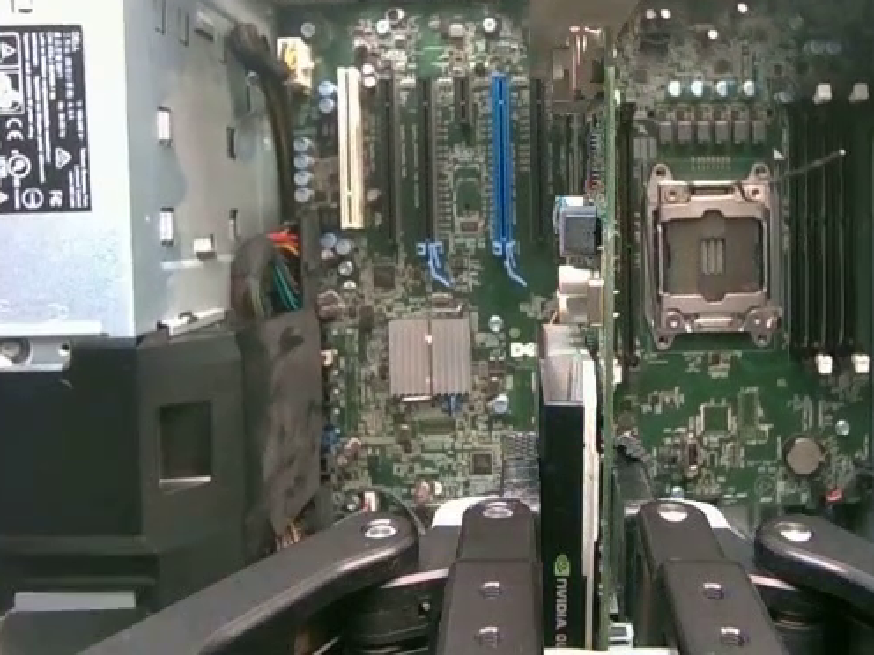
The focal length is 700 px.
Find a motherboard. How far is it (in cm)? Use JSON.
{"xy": [453, 180], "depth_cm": 38.5}
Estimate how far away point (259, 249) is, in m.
0.325
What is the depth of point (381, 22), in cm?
38.1
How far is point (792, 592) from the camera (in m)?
0.093
